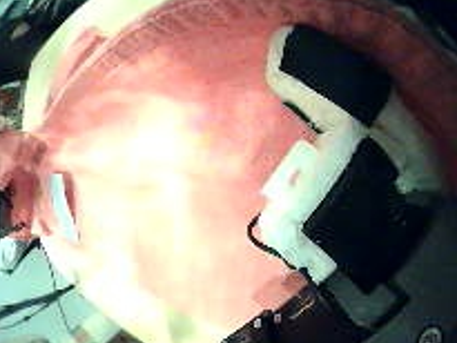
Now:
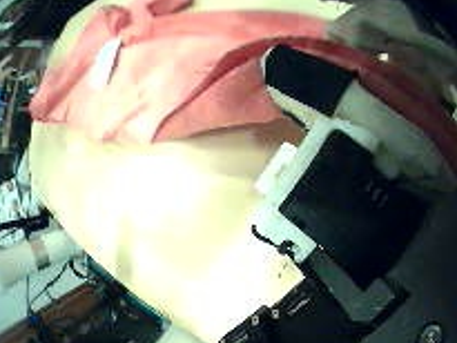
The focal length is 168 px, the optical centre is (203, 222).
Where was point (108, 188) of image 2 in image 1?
[156, 304]
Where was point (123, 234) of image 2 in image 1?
[186, 342]
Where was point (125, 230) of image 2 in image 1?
[188, 340]
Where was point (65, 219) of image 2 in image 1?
[101, 304]
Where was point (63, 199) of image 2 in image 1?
[93, 287]
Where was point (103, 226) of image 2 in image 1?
[156, 328]
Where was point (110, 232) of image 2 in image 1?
[167, 335]
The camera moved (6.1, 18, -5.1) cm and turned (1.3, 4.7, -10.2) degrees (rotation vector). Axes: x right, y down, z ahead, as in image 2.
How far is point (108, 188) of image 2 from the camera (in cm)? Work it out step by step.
Same point in image 1: (156, 304)
Lens distortion: too large to triangulate
Estimated depth ≈ 28.4 cm
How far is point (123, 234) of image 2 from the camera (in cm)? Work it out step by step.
Same point in image 1: (186, 342)
Lens distortion: too large to triangulate
Estimated depth ≈ 29.6 cm
